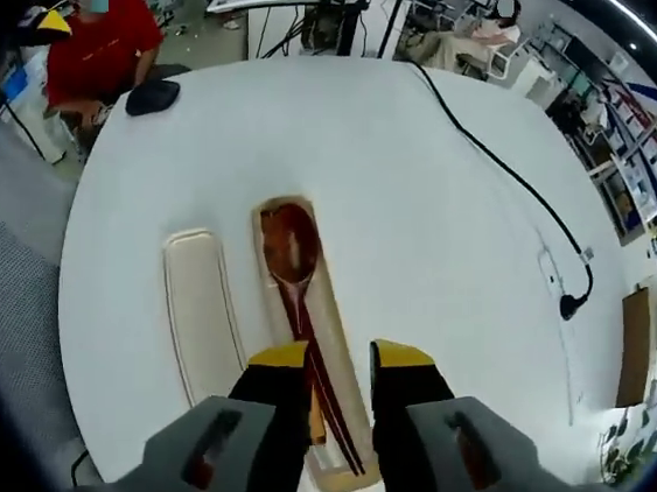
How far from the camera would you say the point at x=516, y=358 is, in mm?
~186 mm
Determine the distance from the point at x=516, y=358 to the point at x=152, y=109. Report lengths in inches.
~21.9 in
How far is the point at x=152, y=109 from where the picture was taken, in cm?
~24.7 cm
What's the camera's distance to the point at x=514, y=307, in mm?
~209 mm
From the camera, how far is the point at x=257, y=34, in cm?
~134.6 cm
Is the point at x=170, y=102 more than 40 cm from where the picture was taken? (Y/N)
N
